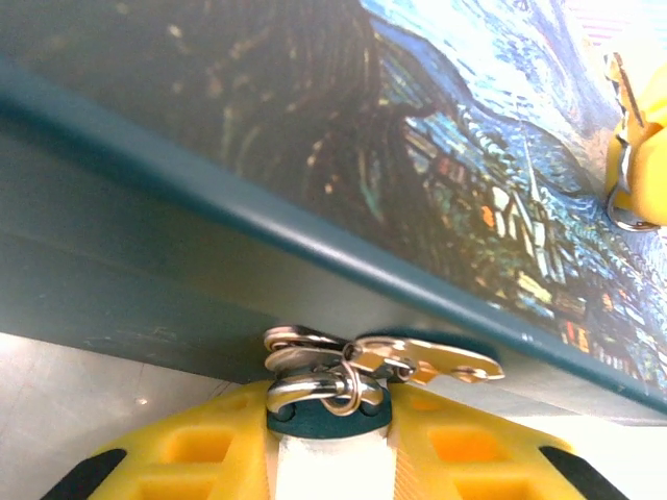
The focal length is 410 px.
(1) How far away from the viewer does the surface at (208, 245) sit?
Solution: 0.04 metres
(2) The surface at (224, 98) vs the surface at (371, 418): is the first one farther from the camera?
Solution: no
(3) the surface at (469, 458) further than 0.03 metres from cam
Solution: yes
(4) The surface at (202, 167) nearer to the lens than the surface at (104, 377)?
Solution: yes
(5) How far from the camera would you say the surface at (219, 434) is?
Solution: 0.07 metres
